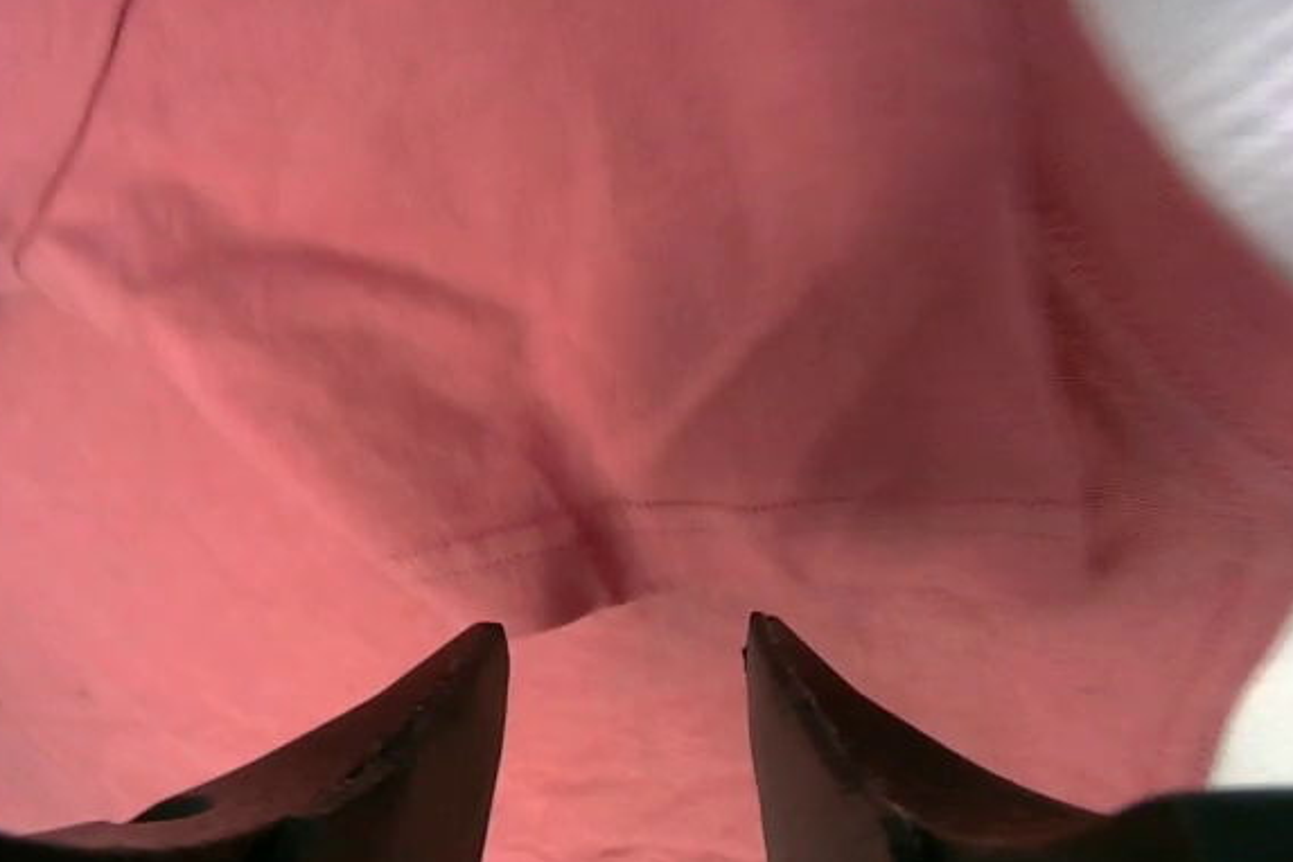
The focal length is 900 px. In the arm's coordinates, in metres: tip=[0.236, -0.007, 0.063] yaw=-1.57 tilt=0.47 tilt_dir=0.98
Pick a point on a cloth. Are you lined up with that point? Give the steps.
Cloth: pixel (610, 317)
Where the gripper would land: (697, 525)
Offset right in the picture ~ -0.016 m
Offset up in the picture ~ 0.042 m
Picture right, in the arm's axes = (cos(yaw), sin(yaw)) = (cos(-1.57), sin(-1.57)) = (0.001, -1.000)
Picture up, in the arm's axes = (-sin(yaw), cos(yaw)) = (1.000, 0.001)
Move = offset right * picture right + offset up * picture up = -0.016 * (0.001, -1.000) + 0.042 * (1.000, 0.001) = (0.042, 0.016) m
Target = tip + move = (0.236, -0.007) + (0.042, 0.016) = (0.278, 0.009) m
Length of the move = sqrt(0.042**2 + 0.016**2) = 0.045 m
Lined up (within 0.02 m)? 0.045 >= 0.02, so no
